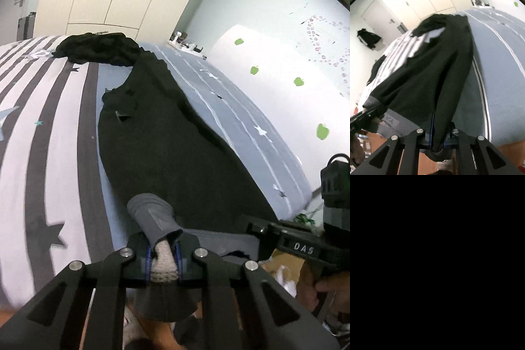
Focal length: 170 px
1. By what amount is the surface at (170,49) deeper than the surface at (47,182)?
856 mm
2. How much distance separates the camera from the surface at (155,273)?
75 mm
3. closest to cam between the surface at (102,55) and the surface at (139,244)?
the surface at (139,244)
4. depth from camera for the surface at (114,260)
71 mm
